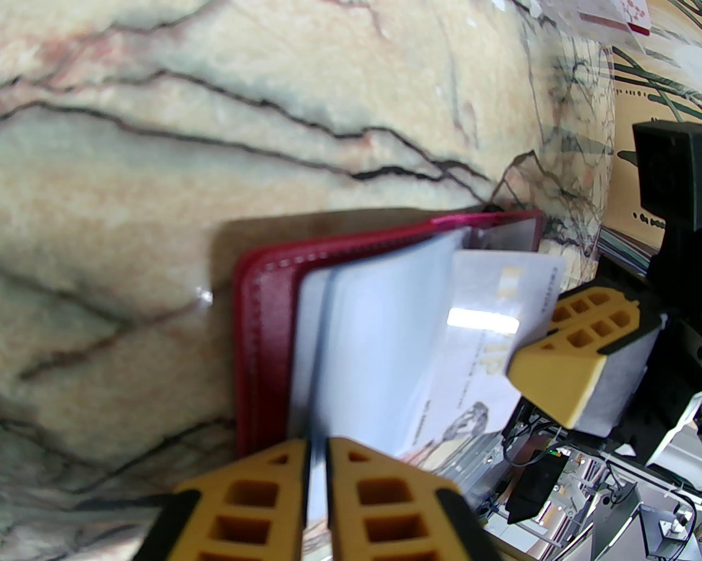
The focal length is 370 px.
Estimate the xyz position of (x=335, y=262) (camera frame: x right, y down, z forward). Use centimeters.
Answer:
(0.4, -0.1, 7.6)

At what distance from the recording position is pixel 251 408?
0.248 ft

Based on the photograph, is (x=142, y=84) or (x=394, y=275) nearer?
(x=142, y=84)

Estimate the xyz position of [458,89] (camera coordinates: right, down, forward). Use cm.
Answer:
(4.2, -5.4, 9.4)

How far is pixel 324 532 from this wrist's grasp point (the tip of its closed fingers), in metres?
0.09

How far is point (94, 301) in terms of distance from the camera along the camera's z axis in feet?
0.17

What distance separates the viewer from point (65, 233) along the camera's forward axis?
4.5cm

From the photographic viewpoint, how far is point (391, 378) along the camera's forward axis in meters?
0.10

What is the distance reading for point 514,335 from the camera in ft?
0.39

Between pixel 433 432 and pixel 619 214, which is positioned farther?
pixel 619 214

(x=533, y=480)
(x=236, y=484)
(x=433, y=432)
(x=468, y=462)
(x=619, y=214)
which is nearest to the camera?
(x=236, y=484)

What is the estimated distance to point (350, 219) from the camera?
0.270 ft

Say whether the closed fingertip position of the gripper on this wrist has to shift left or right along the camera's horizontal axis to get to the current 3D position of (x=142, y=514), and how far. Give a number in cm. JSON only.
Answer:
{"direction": "left", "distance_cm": 4.0}

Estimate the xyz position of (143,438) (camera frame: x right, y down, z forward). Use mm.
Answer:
(-37, 35, 64)

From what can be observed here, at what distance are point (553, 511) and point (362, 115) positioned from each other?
250.14 inches

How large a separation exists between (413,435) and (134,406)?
0.10m

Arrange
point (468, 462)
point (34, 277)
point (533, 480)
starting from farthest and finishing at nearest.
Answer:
1. point (533, 480)
2. point (468, 462)
3. point (34, 277)

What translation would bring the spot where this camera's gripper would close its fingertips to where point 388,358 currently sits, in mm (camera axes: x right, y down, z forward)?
(24, -22, 3)

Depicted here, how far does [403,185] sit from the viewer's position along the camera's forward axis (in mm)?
91

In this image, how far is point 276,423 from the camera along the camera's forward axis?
8.1 centimetres

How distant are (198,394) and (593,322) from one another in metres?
0.14

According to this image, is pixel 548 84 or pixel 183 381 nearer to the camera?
pixel 183 381

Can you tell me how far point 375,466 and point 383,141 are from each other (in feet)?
0.24

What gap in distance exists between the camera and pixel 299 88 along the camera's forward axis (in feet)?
0.21

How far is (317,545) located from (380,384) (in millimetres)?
110

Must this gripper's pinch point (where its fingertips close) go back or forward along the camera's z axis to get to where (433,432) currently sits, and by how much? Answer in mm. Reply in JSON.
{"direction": "forward", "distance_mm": 36}

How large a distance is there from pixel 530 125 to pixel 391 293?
119mm
